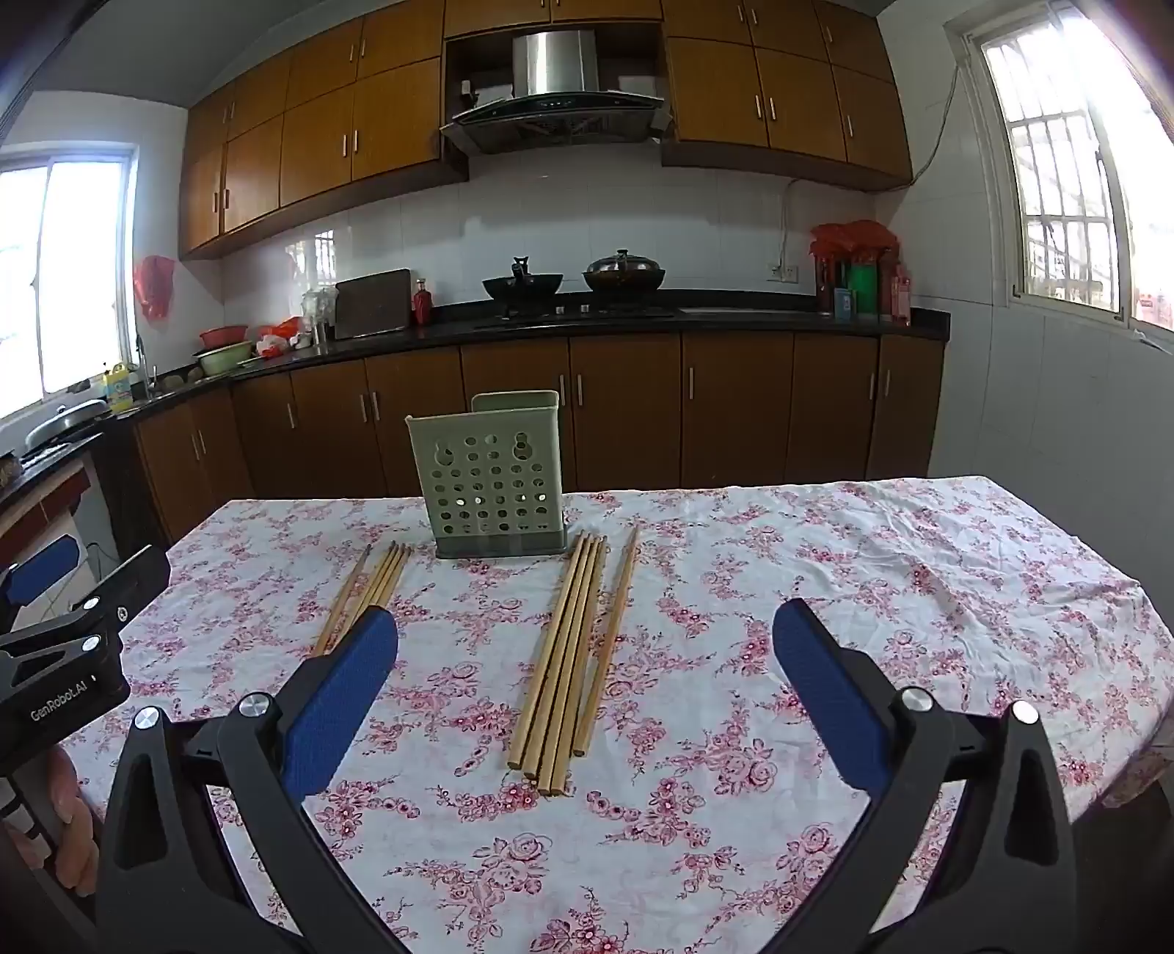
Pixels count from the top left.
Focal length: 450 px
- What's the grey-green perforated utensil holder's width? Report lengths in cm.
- Around 13 cm, I'd say.
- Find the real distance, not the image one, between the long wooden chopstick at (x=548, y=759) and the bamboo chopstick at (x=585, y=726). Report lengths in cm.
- 3 cm or so.
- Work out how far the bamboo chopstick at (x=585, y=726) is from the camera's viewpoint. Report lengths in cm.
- The bamboo chopstick at (x=585, y=726) sits about 24 cm away.
